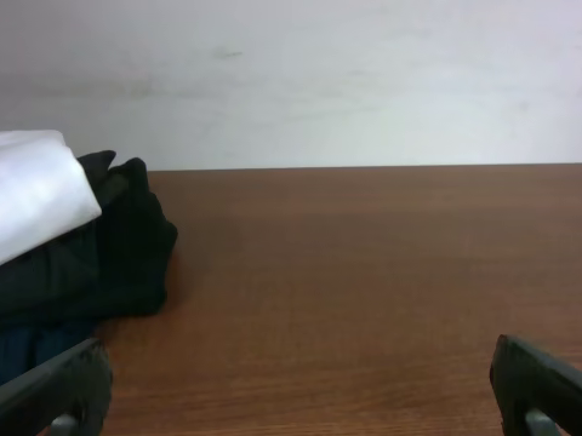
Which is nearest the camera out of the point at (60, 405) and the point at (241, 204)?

the point at (60, 405)

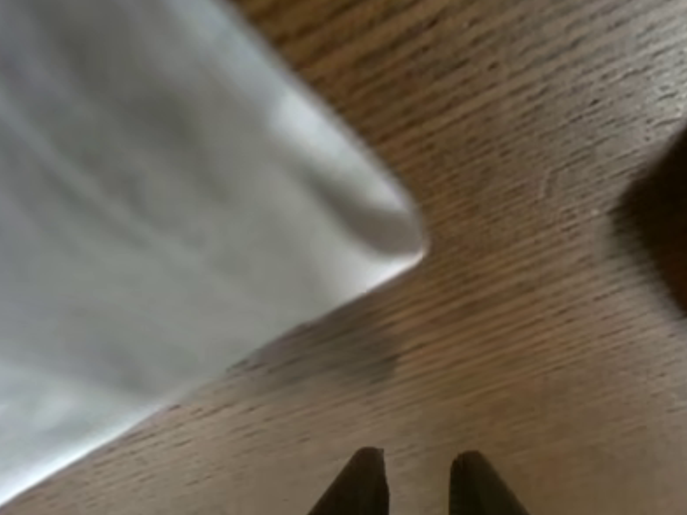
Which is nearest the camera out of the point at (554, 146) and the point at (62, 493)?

the point at (554, 146)

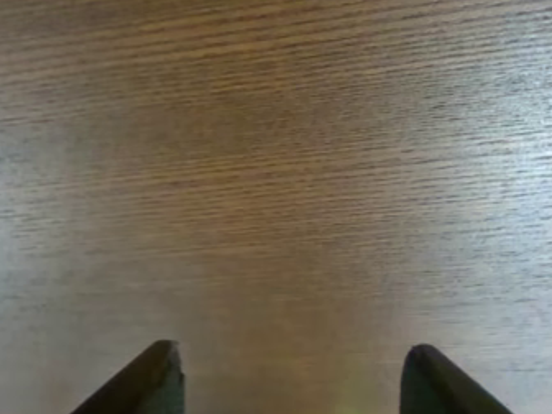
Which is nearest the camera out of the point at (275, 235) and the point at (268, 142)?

the point at (268, 142)

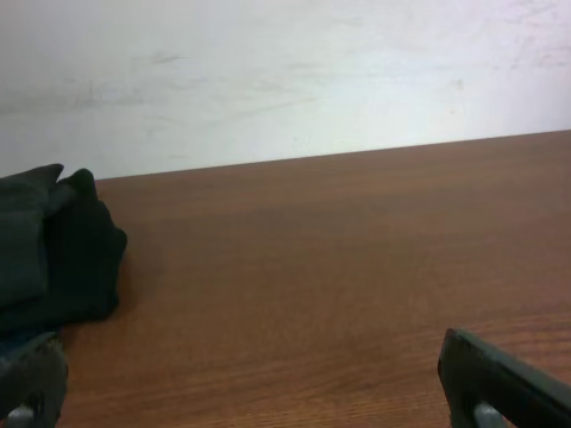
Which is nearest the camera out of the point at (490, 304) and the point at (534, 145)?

the point at (490, 304)

